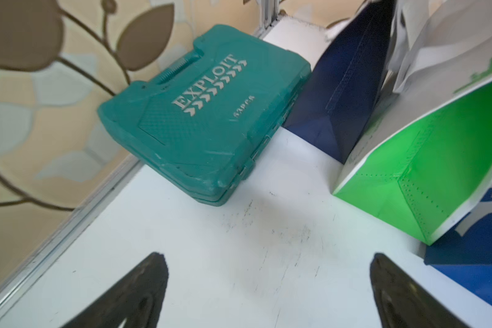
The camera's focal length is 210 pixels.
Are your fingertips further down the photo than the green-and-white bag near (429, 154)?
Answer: Yes.
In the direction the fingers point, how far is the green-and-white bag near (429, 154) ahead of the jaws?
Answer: The green-and-white bag near (429, 154): 10.3 cm.
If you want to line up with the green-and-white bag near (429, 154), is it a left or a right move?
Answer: From what I can see, right.
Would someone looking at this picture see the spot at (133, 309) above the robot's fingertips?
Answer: No.
